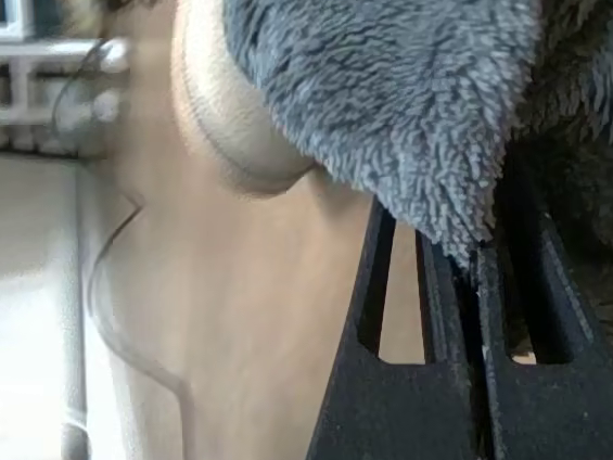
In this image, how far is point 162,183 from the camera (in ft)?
3.378

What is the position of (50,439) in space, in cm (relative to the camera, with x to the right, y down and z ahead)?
(-107.4, 88.6, 319.5)

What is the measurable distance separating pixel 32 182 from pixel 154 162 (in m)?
1.574

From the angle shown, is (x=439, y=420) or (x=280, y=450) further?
(x=280, y=450)

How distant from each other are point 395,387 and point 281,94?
50 millimetres

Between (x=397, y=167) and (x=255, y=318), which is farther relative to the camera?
(x=255, y=318)

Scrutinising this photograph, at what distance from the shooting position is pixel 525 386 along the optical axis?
0.080m

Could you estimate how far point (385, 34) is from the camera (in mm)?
105

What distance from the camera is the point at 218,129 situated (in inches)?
12.87

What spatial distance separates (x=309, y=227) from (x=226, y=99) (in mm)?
186

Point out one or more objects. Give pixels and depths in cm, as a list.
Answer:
- cloth [564, 37]: 10.6 cm

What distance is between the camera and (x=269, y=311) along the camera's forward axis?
0.593 metres

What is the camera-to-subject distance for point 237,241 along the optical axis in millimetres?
668

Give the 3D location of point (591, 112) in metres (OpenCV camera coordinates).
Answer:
(0.047, -0.019, 0.110)

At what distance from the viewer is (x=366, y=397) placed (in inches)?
3.26

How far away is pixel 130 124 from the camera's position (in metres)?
1.292

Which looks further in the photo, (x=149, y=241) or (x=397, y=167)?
(x=149, y=241)

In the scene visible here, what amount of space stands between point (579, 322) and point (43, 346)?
9.979 feet
